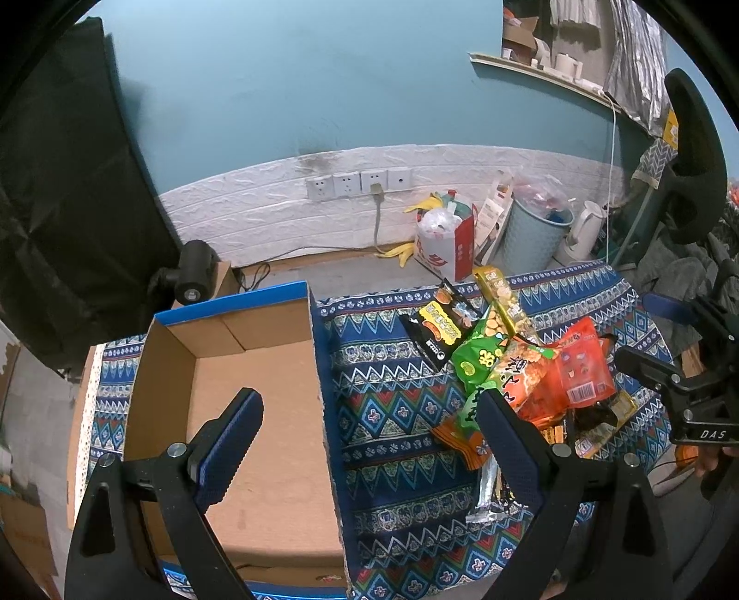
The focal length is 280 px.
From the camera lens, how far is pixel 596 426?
0.807 feet

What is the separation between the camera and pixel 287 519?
9.54 inches

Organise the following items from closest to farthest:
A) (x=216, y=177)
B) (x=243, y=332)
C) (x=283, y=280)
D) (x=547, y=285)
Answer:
(x=243, y=332), (x=547, y=285), (x=216, y=177), (x=283, y=280)

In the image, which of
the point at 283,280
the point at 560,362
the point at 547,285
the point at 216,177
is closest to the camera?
the point at 560,362

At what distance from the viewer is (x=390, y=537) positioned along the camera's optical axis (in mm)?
217

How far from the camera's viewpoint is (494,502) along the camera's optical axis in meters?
0.23

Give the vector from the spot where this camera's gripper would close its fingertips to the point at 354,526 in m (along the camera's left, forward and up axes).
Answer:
(0.013, 0.100, -0.188)

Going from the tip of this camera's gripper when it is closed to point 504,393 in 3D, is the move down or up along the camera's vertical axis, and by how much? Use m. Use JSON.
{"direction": "down", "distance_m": 0.050}

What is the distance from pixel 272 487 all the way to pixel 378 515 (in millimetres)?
126

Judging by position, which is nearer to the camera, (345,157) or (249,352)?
(249,352)

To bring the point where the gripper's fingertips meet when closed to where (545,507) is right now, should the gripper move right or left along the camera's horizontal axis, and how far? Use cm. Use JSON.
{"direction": "right", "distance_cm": 4.3}

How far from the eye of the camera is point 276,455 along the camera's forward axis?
0.29m

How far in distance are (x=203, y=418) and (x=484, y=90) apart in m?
1.03

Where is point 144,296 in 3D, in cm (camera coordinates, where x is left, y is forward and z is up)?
(65.4, 64.2, 4.2)

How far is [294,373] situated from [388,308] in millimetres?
160

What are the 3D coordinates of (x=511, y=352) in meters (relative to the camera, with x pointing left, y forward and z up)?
(-0.166, 0.295, -0.048)

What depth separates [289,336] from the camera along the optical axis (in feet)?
1.22

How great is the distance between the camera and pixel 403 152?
0.77 meters

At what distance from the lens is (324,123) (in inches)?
26.06

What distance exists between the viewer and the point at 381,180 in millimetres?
833

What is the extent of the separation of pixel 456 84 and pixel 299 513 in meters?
1.00

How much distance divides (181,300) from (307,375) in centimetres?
65.8

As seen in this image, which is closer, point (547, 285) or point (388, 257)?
point (547, 285)

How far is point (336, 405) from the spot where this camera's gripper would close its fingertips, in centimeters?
21.3

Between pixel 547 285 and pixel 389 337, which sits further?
pixel 547 285

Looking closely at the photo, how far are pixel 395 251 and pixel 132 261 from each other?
888 millimetres

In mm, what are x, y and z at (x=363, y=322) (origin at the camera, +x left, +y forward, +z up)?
(5, 392, -16)
